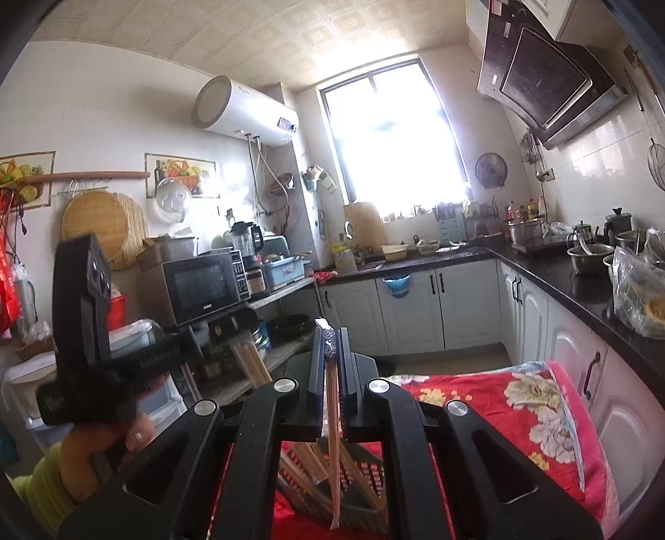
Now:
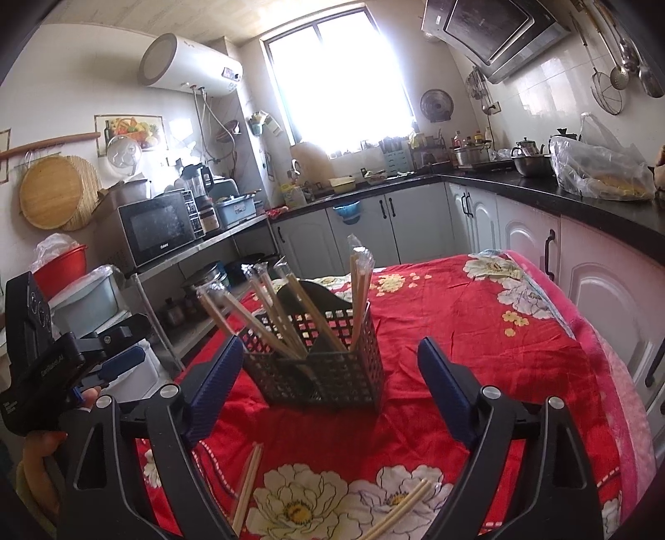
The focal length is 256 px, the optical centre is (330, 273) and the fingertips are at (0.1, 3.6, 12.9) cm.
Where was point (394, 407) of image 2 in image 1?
out of view
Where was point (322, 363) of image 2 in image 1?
[351, 511]
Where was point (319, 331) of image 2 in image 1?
[353, 479]
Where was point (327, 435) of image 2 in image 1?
out of view
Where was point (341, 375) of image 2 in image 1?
[365, 519]
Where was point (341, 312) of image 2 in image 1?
[375, 466]
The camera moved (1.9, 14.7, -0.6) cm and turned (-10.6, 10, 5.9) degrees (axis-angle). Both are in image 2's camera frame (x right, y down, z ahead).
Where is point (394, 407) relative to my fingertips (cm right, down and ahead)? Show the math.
Same point in image 1: out of view, so can't triangulate
Estimated depth ≈ 26.7 cm
Right of the camera ≈ 7.6 cm
Down from the camera ≈ 16.0 cm
Offset = (right, down, depth) - fingertips = (7.6, 16.0, 26.7) - (0.1, 3.6, 12.9) = (7.5, 12.4, 13.8) cm
Between the fingers? no
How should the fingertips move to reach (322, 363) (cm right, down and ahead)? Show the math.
Same point in image 1: (351, 511)
Lens distortion: too large to triangulate
Estimated depth ≈ 26.8 cm
Right of the camera ≈ -0.8 cm
Down from the camera ≈ 9.9 cm
Offset = (right, down, depth) - fingertips = (-0.8, 9.9, 26.8) - (0.1, 3.6, 12.9) = (-0.9, 6.3, 13.9) cm
Between the fingers? no
